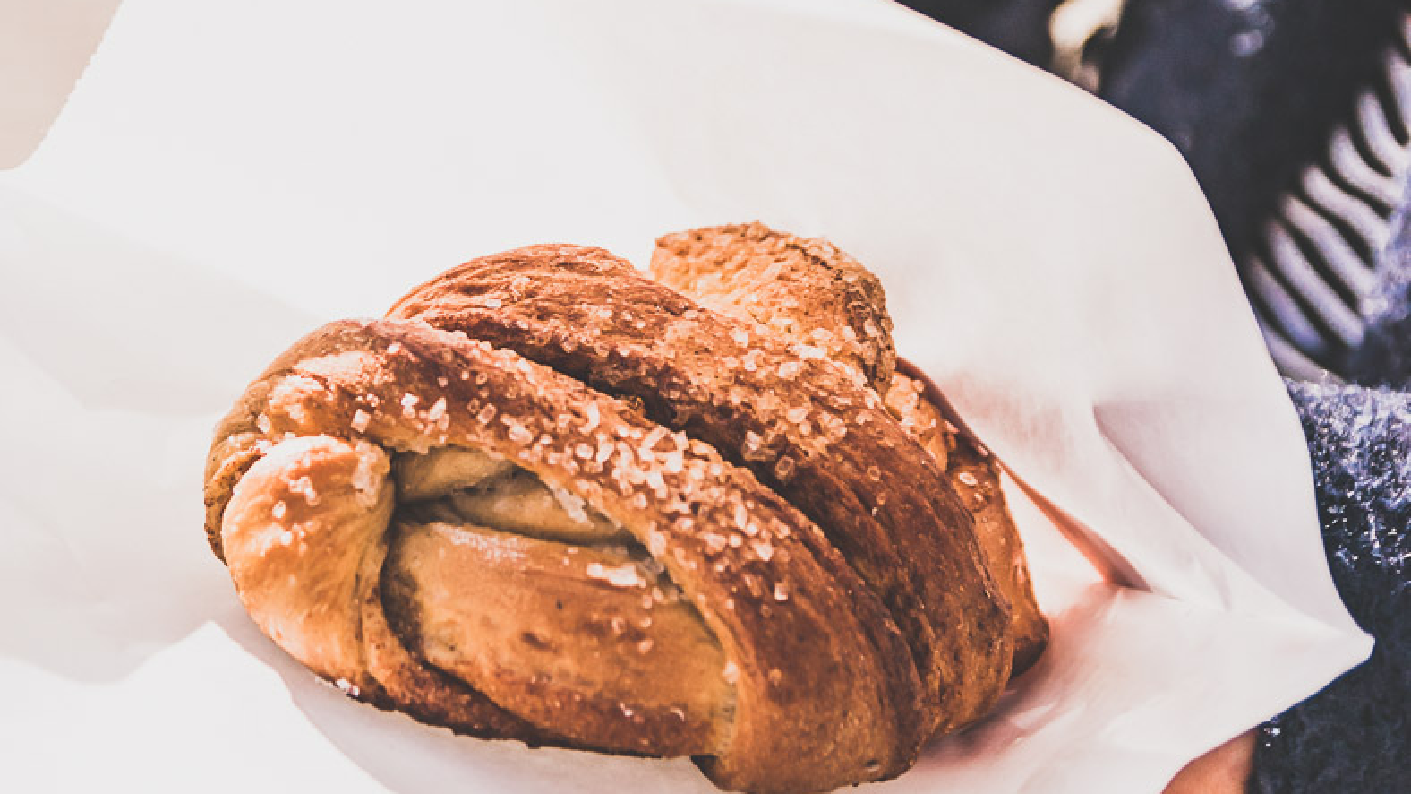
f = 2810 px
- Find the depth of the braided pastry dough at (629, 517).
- about 40 cm
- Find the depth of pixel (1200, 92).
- about 52 cm
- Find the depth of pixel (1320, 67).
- about 51 cm
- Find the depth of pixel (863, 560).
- about 41 cm
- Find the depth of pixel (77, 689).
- about 40 cm
